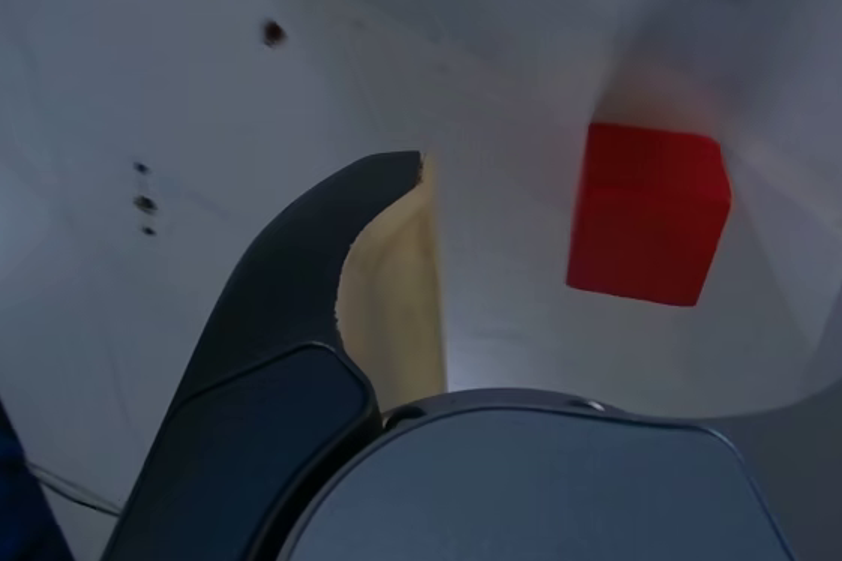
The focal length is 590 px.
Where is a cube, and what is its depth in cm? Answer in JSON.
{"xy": [653, 201], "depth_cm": 16.2}
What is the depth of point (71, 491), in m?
0.498
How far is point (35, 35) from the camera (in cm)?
24.5
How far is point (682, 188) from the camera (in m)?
0.163
